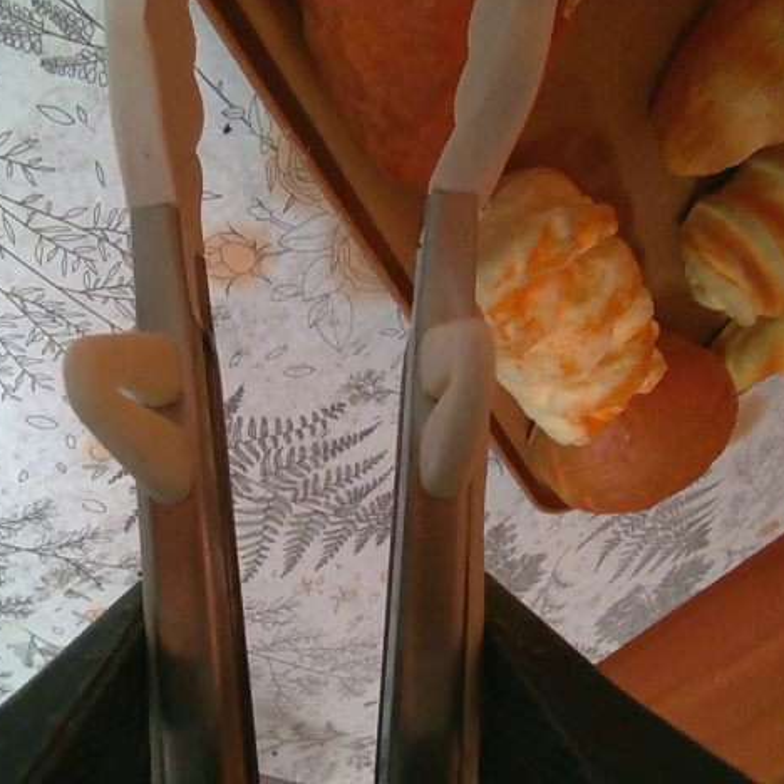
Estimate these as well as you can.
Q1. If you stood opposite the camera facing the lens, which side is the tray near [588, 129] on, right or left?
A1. left

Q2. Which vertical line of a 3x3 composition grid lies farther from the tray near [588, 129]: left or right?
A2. left

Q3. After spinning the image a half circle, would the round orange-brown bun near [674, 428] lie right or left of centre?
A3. left

